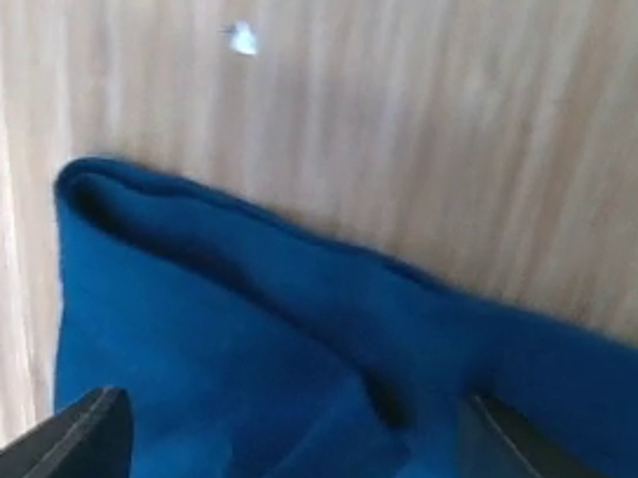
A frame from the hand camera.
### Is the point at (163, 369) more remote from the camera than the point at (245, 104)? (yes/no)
Yes.

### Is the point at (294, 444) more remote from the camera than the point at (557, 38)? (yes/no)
Yes.

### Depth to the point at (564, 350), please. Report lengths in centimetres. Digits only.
13.5

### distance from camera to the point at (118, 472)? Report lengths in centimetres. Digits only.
13.7

